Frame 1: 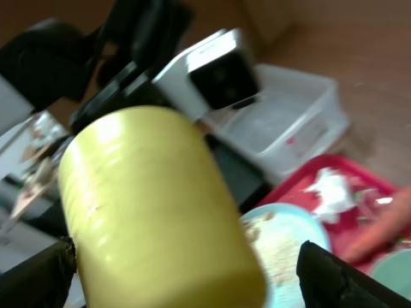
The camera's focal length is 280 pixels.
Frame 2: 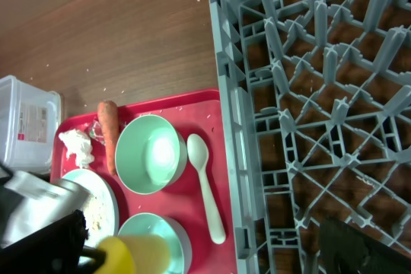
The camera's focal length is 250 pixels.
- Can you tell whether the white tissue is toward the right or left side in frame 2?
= left
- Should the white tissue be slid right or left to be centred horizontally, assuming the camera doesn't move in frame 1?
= left
